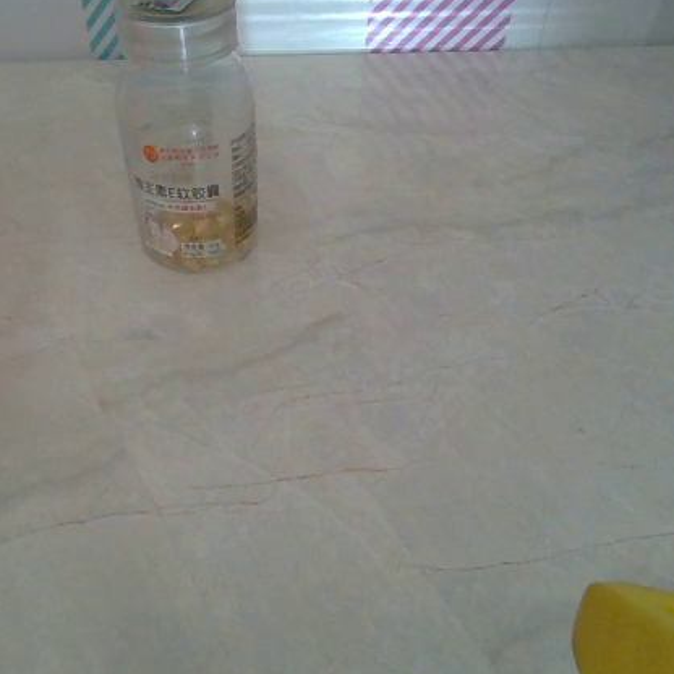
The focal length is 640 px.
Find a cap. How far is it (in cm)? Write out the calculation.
Pixel: (177, 26)
Edges: (119, 26), (235, 26)
Apparent size = 235 − 119 = 116 px
Real size ≈ 3.7 cm
Distance = focal length × real size ÷ apparent size = 640 × 3.7 ÷ 116 = 20.4 cm
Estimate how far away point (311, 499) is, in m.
0.190
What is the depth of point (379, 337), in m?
0.234
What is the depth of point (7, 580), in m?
0.175
